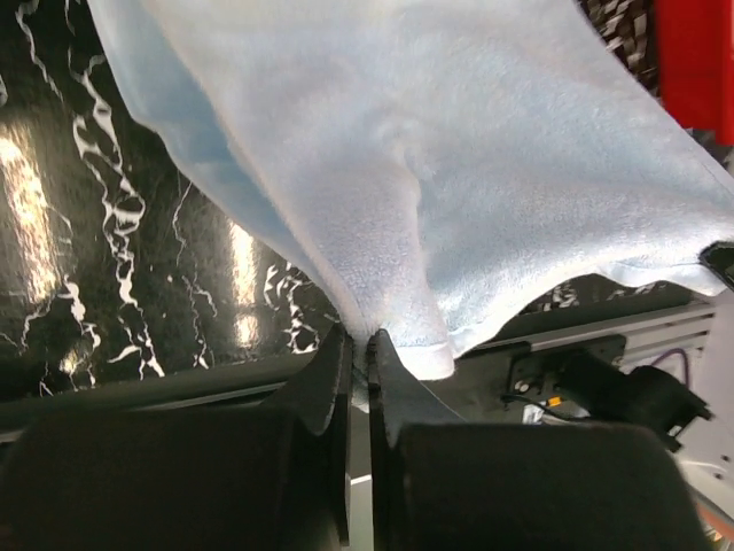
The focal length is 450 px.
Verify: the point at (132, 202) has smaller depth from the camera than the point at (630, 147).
No

